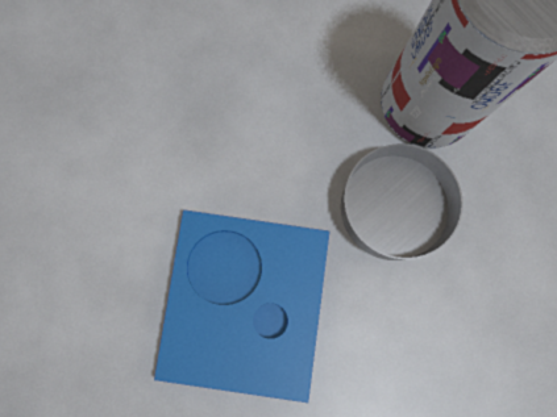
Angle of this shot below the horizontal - 76°
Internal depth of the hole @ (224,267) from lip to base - 0.5 centimetres
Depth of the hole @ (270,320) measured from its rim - 0.7 centimetres
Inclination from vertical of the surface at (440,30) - 0°
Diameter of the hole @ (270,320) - 2.2 centimetres
